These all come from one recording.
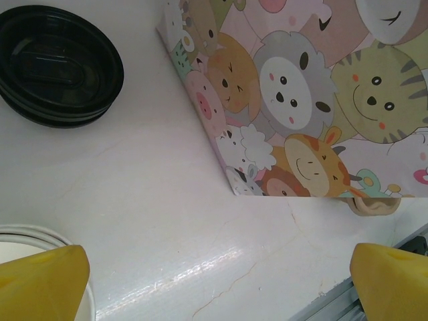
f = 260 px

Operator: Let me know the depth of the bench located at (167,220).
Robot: 0.269m
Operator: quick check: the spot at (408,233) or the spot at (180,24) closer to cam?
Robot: the spot at (180,24)
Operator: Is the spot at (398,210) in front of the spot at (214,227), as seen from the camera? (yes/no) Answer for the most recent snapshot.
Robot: no
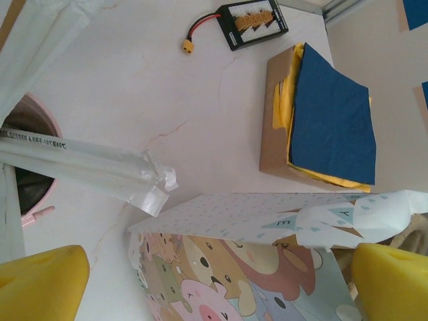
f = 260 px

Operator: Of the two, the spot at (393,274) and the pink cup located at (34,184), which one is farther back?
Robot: the pink cup located at (34,184)
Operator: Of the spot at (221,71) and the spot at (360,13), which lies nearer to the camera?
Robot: the spot at (221,71)
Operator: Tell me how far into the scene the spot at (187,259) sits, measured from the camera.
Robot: 0.190m
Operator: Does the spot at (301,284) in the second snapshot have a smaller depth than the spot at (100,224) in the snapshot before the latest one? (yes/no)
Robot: yes
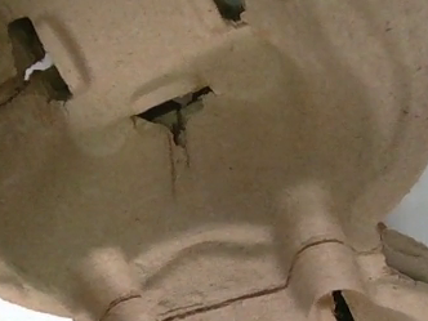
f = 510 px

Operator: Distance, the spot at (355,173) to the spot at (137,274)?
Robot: 0.051m
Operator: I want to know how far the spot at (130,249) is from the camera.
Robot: 0.107m
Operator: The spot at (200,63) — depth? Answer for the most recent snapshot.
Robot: 0.114m
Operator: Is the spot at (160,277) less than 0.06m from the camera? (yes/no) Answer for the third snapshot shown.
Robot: no
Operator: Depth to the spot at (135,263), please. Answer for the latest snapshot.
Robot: 0.107m
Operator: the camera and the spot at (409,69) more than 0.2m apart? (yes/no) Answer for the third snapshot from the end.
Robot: no
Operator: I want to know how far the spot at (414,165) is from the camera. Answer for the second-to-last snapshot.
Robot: 0.564m
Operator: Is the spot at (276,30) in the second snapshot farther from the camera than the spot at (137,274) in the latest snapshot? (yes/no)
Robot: yes
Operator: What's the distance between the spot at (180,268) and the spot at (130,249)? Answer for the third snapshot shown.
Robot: 0.011m
